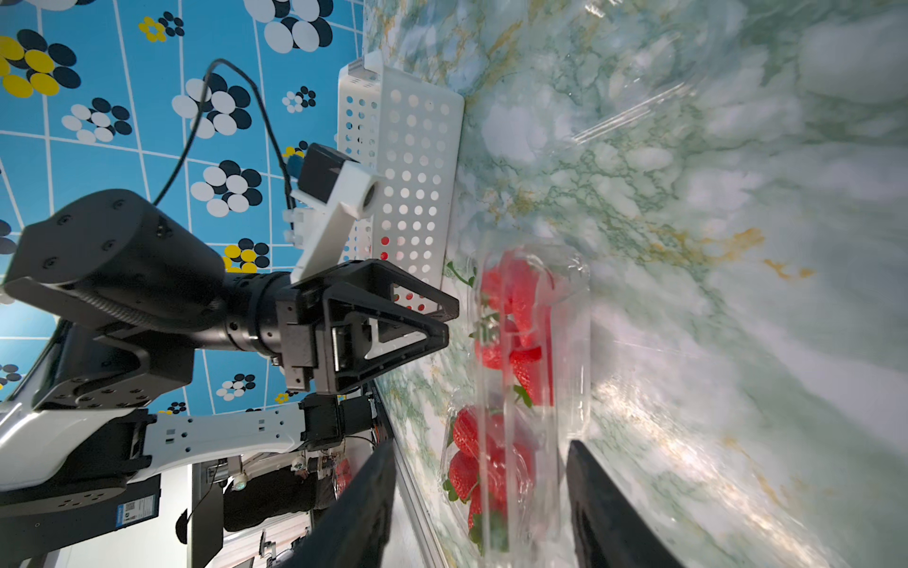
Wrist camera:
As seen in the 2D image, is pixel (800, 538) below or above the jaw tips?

below

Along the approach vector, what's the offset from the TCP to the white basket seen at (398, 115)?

roughly 0.226 m

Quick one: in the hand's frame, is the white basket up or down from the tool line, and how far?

up by 0.084 m

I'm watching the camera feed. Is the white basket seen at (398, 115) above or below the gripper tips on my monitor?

above

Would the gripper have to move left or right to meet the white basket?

left

